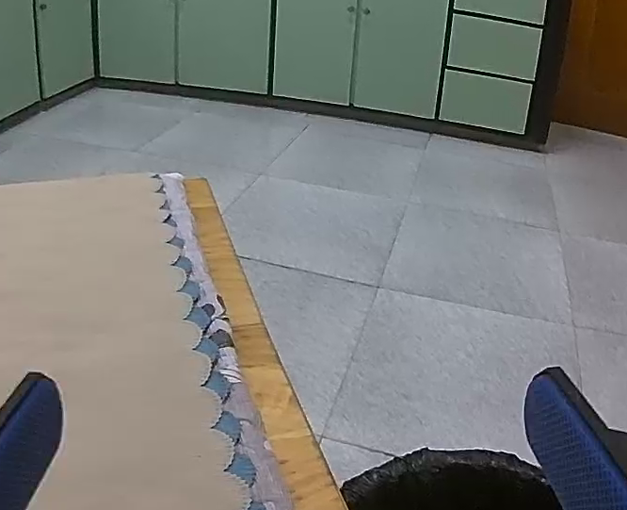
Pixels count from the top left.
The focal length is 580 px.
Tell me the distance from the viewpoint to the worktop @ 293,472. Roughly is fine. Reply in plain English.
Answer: Its depth is about 0.3 m.
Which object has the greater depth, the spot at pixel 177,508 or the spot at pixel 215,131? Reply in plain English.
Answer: The farther one is the spot at pixel 215,131.
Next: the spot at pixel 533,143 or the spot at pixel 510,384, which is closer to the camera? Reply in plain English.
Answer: The spot at pixel 510,384, it seems.
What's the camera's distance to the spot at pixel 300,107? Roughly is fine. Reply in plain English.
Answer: Somewhere near 2.4 m.
